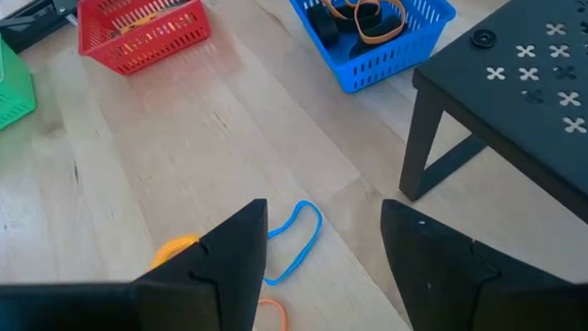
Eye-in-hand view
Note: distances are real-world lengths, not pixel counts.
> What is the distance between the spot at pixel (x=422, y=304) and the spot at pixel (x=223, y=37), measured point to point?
They're about 15.7 inches apart.
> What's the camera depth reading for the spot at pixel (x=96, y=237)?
The depth is 12.7 inches.
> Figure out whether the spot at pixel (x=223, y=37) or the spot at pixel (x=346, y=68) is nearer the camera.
Looks like the spot at pixel (x=346, y=68).
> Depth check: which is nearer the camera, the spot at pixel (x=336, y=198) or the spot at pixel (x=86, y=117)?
I'd say the spot at pixel (x=336, y=198).
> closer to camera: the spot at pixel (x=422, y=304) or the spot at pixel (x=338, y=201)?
Closer: the spot at pixel (x=422, y=304)
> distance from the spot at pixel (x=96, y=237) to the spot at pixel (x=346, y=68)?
It comes to 11.2 inches.
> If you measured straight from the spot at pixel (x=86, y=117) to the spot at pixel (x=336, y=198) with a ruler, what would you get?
About 12.8 inches, straight-line.
